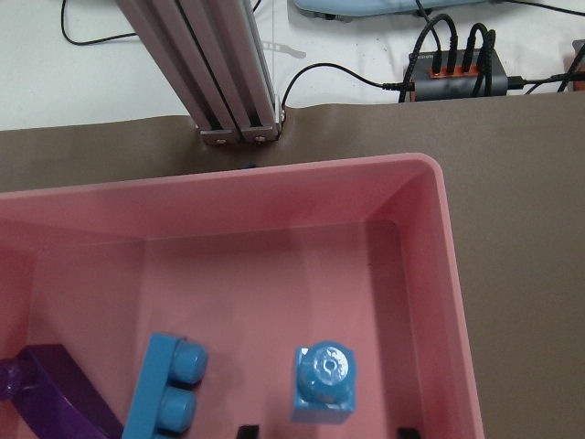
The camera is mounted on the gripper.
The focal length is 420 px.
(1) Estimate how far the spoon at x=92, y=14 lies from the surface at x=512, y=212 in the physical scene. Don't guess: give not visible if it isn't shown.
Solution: not visible
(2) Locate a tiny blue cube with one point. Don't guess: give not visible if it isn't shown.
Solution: x=325, y=389
